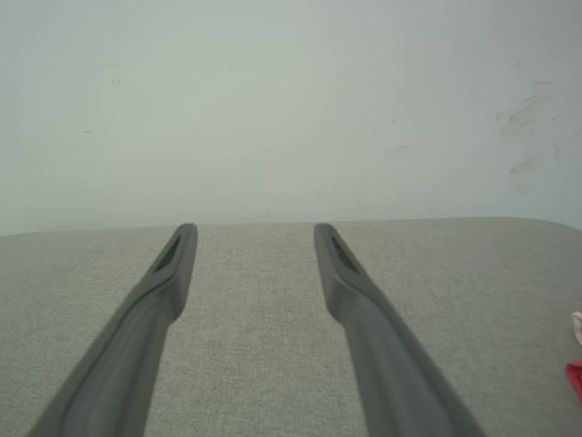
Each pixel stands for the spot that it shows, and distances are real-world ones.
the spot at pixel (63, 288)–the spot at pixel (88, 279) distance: 2.9 cm
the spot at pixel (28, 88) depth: 54.5 cm
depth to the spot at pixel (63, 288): 33.3 cm
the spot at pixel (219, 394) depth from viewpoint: 21.4 cm
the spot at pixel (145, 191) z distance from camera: 63.8 cm
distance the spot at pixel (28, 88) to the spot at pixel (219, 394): 73.1 cm
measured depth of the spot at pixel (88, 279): 34.7 cm
